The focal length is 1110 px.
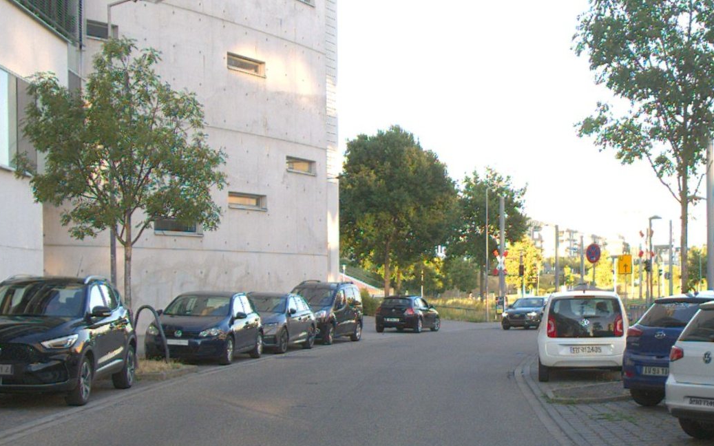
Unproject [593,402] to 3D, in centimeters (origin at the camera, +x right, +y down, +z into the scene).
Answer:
(329, 240, 1524)

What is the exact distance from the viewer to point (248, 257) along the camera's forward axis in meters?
39.7

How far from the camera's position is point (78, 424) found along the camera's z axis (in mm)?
12993

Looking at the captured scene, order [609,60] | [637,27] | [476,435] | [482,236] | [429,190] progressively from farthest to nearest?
[482,236] > [429,190] > [609,60] > [637,27] > [476,435]

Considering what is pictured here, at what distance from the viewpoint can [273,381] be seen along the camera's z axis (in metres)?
19.2

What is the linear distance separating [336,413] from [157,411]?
2.32 metres

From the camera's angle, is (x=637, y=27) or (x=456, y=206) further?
(x=456, y=206)

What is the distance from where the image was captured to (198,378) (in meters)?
20.1

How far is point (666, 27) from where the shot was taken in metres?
17.1

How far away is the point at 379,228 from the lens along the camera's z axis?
216 feet

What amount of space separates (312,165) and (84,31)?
1284 centimetres

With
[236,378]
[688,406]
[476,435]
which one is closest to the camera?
[688,406]

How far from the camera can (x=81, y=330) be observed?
1474cm

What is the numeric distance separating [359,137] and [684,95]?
171 feet

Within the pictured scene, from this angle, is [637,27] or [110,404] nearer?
[110,404]

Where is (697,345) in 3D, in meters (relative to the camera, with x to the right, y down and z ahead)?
(3.37, 1.15, 10.79)

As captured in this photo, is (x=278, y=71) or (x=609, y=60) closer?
(x=609, y=60)

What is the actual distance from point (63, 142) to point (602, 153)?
30.8ft

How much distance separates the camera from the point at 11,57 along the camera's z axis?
2705cm

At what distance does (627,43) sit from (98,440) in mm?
10059

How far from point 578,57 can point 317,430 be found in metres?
8.71

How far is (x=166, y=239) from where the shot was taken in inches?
1445

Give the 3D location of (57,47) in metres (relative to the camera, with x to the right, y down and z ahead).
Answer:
(-7.96, -4.43, 30.65)
